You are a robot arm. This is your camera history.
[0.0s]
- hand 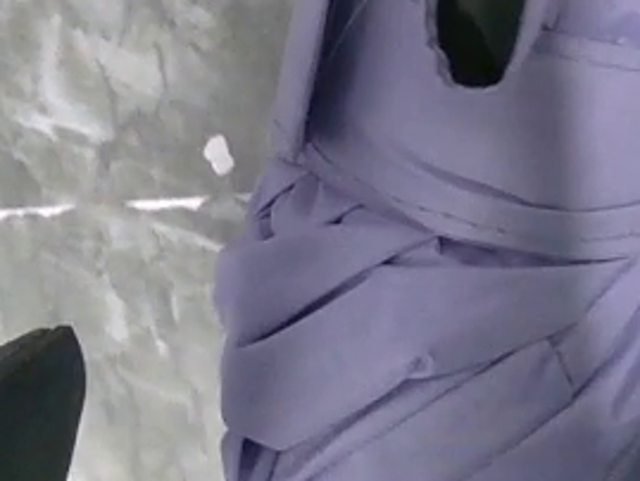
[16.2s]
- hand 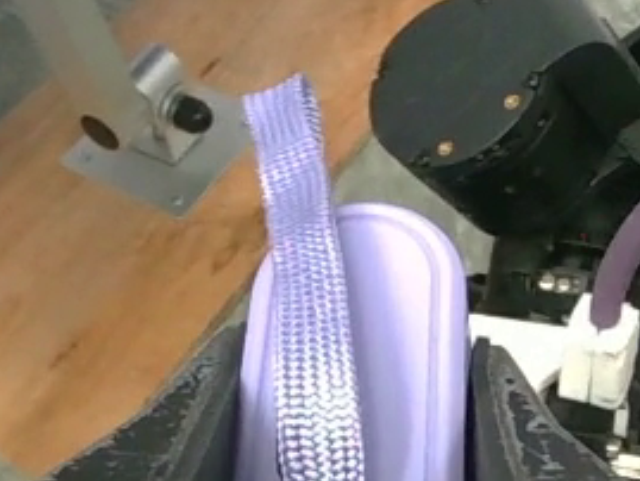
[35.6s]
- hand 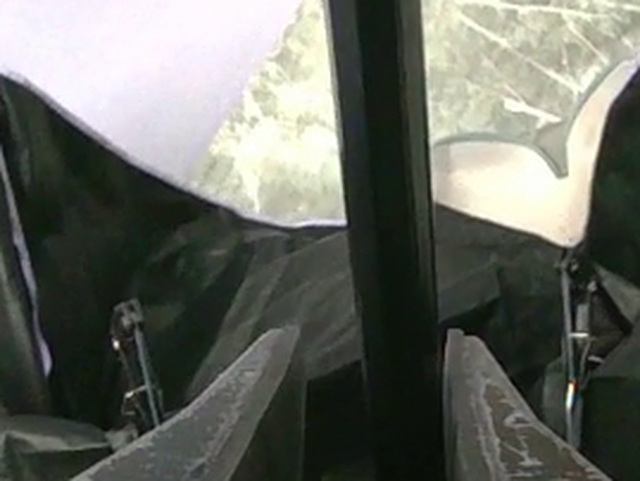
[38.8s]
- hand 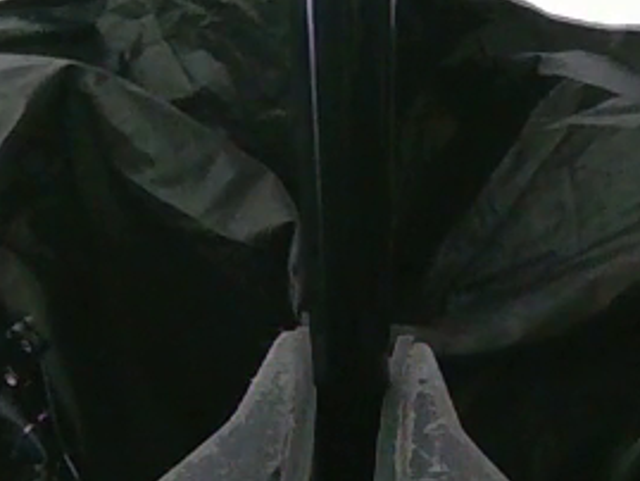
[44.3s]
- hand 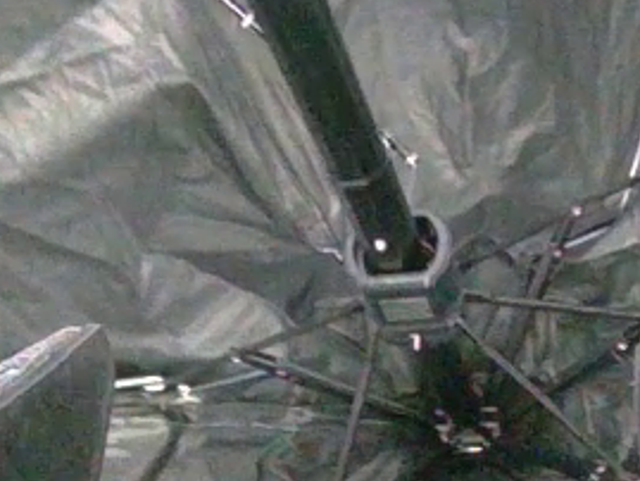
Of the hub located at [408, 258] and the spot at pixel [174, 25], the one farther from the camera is the spot at pixel [174, 25].
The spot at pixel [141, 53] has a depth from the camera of 36.2 cm.
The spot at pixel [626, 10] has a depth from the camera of 34.1 cm.
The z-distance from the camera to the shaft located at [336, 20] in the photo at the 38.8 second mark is 8.7 cm.
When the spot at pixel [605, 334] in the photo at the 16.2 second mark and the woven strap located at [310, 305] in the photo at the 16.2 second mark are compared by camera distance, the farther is the spot at pixel [605, 334] in the photo at the 16.2 second mark.
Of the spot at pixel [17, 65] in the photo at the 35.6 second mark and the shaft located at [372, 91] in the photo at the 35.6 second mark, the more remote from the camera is the spot at pixel [17, 65] in the photo at the 35.6 second mark.
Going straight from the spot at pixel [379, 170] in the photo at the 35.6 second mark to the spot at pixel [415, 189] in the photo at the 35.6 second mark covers 0.5 cm.
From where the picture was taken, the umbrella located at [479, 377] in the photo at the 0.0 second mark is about 12.7 cm away.
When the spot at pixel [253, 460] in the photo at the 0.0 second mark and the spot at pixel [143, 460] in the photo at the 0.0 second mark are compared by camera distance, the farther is the spot at pixel [143, 460] in the photo at the 0.0 second mark.
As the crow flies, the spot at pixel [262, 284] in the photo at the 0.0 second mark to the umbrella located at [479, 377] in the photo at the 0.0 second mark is 3.0 cm.
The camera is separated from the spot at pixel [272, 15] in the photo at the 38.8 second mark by 25.8 cm.
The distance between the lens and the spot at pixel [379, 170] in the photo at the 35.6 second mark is 10.3 cm.
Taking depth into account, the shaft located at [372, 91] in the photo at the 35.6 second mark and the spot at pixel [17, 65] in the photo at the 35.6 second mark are 46.5 cm apart.
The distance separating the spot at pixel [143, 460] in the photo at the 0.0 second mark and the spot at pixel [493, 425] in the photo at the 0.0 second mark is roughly 11.4 cm.
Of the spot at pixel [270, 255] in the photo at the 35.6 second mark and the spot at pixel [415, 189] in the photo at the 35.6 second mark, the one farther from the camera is the spot at pixel [270, 255] in the photo at the 35.6 second mark.
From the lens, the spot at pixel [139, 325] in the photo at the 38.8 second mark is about 23.5 cm away.
